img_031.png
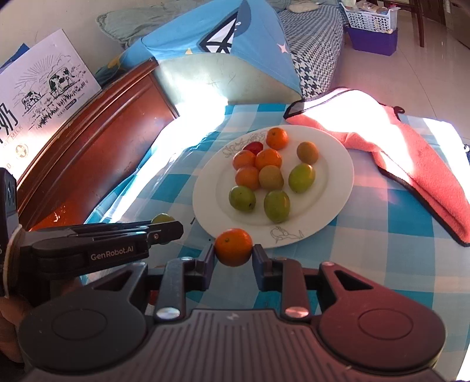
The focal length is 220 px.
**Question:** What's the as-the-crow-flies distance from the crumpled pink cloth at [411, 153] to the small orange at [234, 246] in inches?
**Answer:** Roughly 8.3in.

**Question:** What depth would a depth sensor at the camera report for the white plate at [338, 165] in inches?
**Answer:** It's 9.2in away.

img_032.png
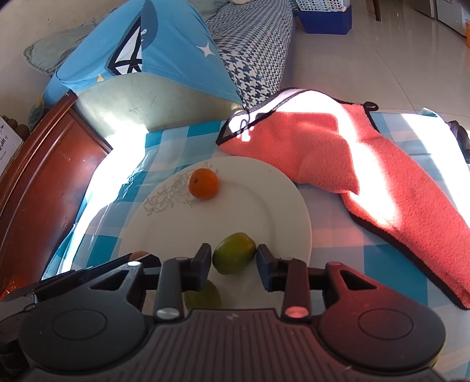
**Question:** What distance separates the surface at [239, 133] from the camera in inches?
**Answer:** That's 10.3in.

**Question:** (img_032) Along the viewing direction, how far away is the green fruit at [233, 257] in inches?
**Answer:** Around 5.4in.

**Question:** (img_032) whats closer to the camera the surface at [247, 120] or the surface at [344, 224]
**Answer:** The surface at [344, 224], it seems.

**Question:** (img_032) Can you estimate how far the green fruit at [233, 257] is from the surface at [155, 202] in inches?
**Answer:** I get 6.0in.

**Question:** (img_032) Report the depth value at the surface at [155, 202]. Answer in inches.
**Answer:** About 9.9in.

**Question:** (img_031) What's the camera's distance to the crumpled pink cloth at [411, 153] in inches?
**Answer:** I'd estimate 6.8in.

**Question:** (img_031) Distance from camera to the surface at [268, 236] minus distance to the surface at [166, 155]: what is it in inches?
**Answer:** Looks like -8.7in.

